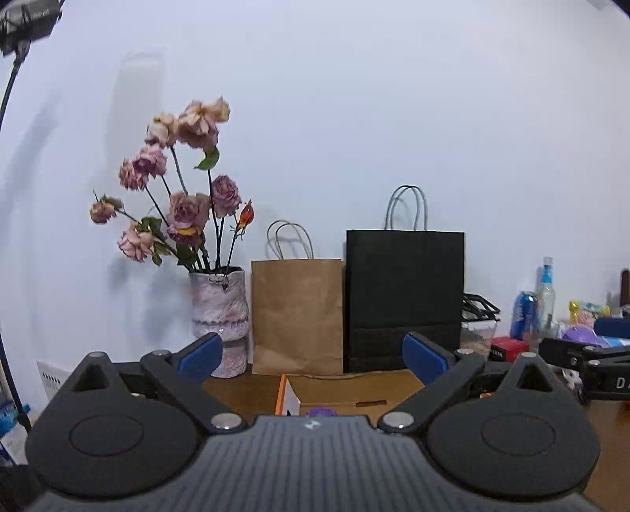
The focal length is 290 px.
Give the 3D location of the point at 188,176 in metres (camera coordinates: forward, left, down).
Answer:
(0.680, 0.320, -0.220)

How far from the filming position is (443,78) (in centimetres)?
64.1

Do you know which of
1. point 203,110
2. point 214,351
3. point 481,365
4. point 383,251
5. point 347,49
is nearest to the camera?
point 481,365

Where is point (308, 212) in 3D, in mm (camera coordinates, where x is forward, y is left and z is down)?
(684, 12, -118)

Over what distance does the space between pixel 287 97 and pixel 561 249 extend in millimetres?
915

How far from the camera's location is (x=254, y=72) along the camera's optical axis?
0.652m

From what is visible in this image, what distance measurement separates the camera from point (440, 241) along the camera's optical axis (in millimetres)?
574

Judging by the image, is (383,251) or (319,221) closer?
(383,251)

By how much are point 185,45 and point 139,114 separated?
0.253 meters

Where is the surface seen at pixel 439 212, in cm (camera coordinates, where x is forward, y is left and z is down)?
(67.8, -31.2, -12.5)

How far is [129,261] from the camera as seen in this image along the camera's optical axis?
2.312ft

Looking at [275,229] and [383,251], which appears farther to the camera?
[275,229]

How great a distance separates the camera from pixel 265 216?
0.687m

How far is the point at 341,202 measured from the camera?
68.1cm

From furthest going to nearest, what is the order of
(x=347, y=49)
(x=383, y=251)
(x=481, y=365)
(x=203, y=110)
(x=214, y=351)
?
1. (x=347, y=49)
2. (x=383, y=251)
3. (x=203, y=110)
4. (x=214, y=351)
5. (x=481, y=365)

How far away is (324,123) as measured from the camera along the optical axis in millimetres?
663

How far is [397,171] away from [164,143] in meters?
0.522

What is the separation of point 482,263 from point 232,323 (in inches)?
25.09

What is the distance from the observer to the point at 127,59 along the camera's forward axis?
0.644m

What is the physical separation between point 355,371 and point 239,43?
2.969 ft

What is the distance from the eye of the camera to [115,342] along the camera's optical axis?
72.8 centimetres

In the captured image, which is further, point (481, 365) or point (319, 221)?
point (319, 221)

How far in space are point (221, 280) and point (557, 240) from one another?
94.6 cm
